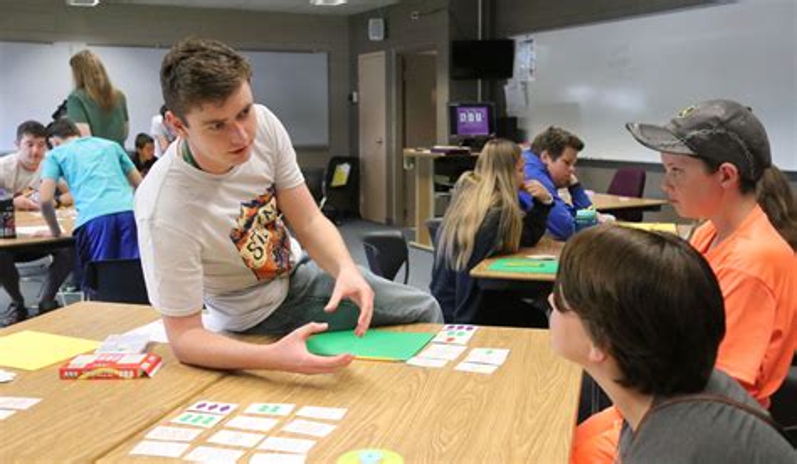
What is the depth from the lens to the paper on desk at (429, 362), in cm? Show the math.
Opposite edges: (407, 360), (446, 364)
True size across the line of sight ≈ 9.2 cm
Size in pixels = sqrt((446 - 407)^2 + (364 - 360)^2) = 39 px
Focal length ≈ 750 px
Depth = focal length * true size / size in pixels = 750 * 9.2 / 39 = 176.9 cm
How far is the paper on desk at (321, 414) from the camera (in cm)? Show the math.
Opposite edges: (297, 410), (345, 414)
True size across the line of sight ≈ 9.5 cm
Size in pixels = sqrt((345 - 297)^2 + (414 - 410)^2) = 48 px
Depth = focal length * true size / size in pixels = 750 * 9.5 / 48 = 148.4 cm
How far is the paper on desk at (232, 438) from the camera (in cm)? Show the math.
Opposite edges: (206, 441), (264, 435)
True size across the line of sight ≈ 10.5 cm
Size in pixels = sqrt((264 - 206)^2 + (441 - 435)^2) = 58 px
Depth = focal length * true size / size in pixels = 750 * 10.5 / 58 = 135.8 cm
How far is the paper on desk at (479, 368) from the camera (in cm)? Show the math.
Opposite edges: (455, 365), (495, 370)
True size across the line of sight ≈ 9.1 cm
Size in pixels = sqrt((495 - 455)^2 + (370 - 365)^2) = 40 px
Depth = focal length * true size / size in pixels = 750 * 9.1 / 40 = 170.6 cm
